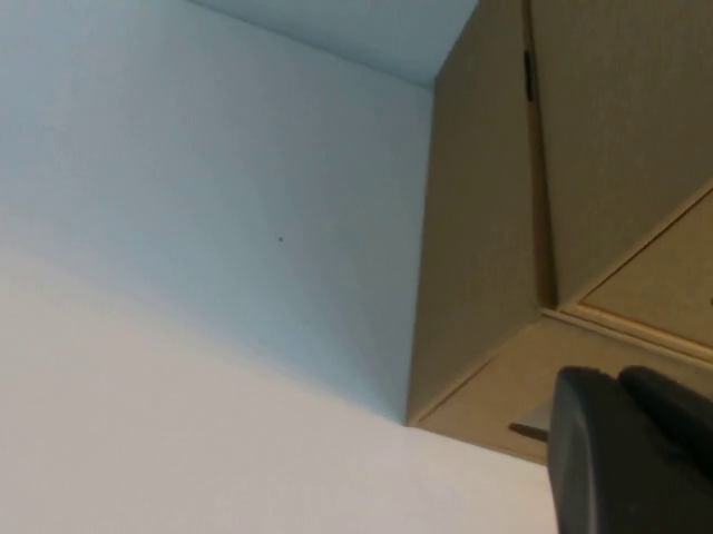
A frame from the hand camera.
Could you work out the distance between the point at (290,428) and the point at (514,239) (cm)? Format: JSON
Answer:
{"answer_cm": 15.3}
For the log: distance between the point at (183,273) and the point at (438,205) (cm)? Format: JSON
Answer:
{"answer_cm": 17.0}
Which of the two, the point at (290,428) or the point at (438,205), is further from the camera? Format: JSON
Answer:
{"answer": "point at (438,205)"}
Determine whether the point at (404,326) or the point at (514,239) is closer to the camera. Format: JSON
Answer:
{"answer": "point at (514,239)"}
